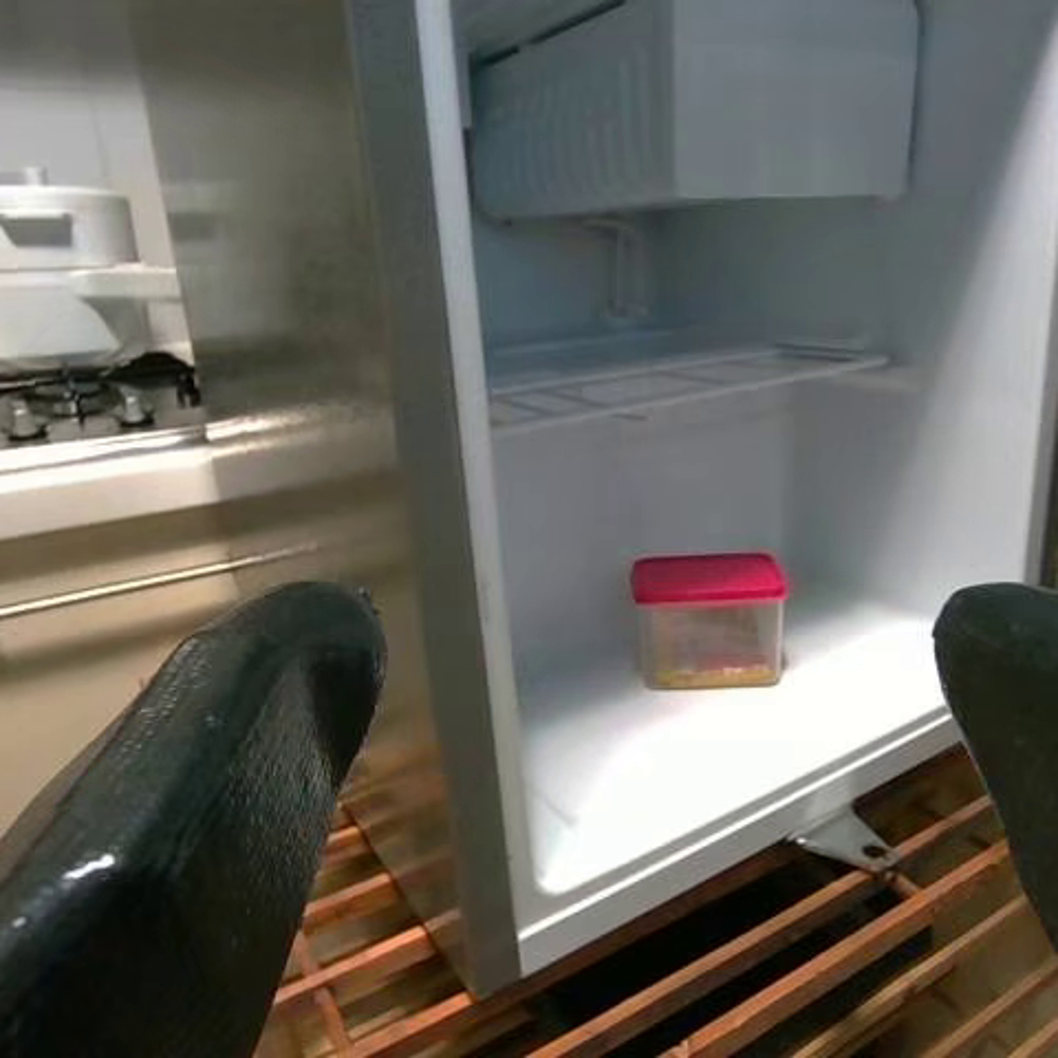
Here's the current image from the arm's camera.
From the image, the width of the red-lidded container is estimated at 3 in.
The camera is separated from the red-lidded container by 21 in.
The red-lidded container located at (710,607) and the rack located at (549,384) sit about 7 in from each other.
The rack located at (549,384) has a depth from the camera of 22 in.
